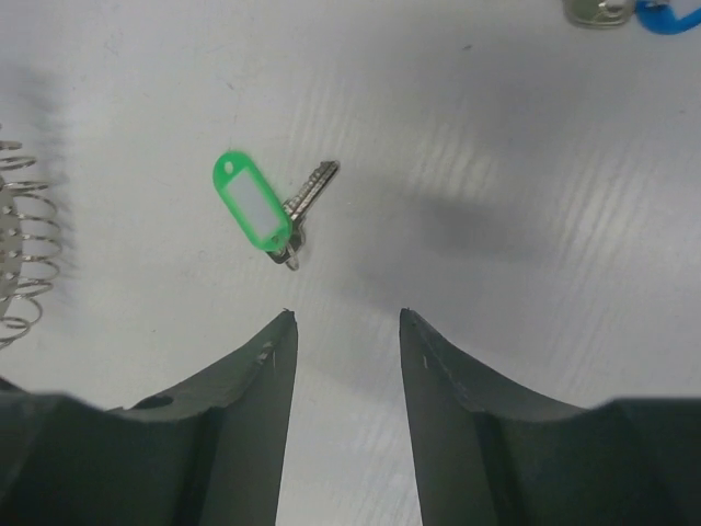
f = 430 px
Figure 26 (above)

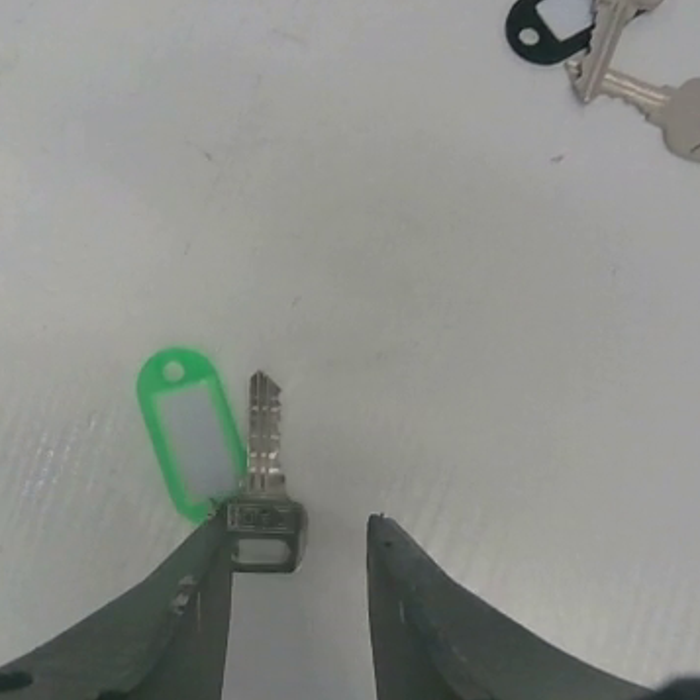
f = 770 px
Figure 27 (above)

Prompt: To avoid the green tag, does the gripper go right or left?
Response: right

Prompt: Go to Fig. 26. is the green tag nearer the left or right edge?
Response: left

